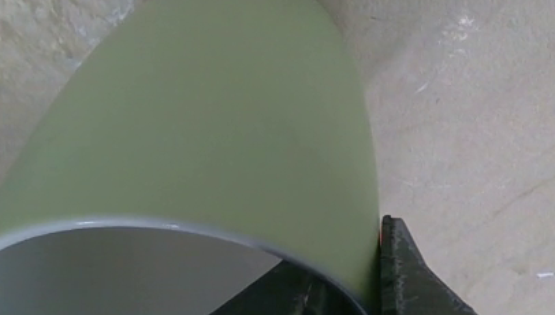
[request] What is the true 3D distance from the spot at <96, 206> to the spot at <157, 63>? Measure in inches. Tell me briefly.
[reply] The estimated distance from the spot at <157, 63> to the spot at <96, 206> is 1.4 in.
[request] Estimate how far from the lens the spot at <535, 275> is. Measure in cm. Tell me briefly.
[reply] Along the camera's viewing axis, the spot at <535, 275> is 25.8 cm out.
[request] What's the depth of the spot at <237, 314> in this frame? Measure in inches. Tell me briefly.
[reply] The z-distance from the camera to the spot at <237, 314> is 3.5 in.
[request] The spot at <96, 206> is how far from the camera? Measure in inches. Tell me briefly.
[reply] From where the picture was taken, the spot at <96, 206> is about 3.7 in away.
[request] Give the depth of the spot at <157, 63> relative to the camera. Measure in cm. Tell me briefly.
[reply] Seen from the camera, the spot at <157, 63> lies at a depth of 12.0 cm.
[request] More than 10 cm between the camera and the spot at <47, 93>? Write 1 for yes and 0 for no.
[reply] 1
